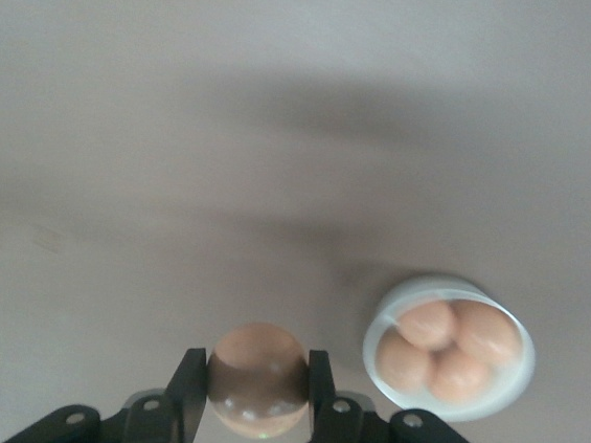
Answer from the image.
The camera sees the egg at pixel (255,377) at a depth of 14 cm.
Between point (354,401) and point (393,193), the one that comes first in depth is point (354,401).
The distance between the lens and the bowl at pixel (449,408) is 33 cm.
